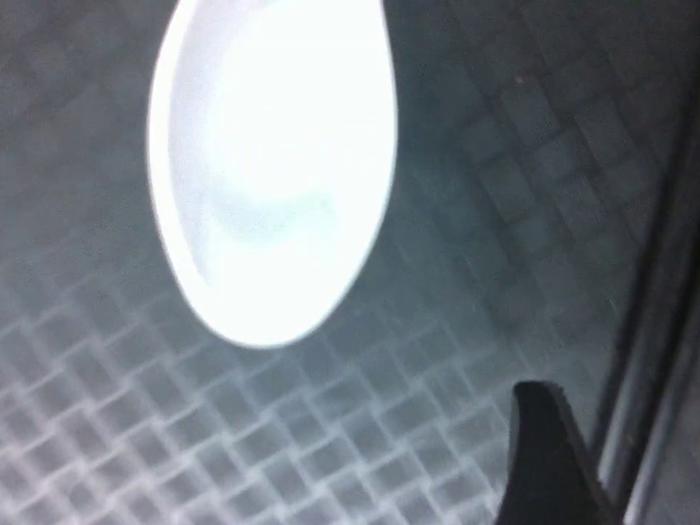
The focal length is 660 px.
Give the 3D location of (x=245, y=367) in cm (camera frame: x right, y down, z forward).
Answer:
(-2.1, 2.1, 13.2)

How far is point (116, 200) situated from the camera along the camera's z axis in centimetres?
12.3

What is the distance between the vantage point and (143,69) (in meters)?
0.12

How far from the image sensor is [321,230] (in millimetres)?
117

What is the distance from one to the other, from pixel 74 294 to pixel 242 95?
51 millimetres

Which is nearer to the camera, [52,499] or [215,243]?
[215,243]

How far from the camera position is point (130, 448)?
13.7 cm

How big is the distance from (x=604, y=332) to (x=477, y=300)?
0.03 meters

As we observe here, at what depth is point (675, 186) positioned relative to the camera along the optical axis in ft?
0.39

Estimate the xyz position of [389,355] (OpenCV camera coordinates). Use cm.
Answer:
(0.8, 1.8, 13.0)

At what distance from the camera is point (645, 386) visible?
0.423ft

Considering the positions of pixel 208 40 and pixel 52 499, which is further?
pixel 52 499

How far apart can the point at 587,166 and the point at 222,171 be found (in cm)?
6.5

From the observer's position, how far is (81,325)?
0.13 meters

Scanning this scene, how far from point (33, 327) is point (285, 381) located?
0.162 feet

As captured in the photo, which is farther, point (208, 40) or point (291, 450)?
point (291, 450)

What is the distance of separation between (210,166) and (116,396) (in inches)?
2.07

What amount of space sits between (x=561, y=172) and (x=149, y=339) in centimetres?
8.4

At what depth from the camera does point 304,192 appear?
0.385ft

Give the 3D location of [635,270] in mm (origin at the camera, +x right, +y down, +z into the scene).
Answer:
(54, 2, 123)

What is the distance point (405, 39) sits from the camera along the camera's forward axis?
11.4 centimetres
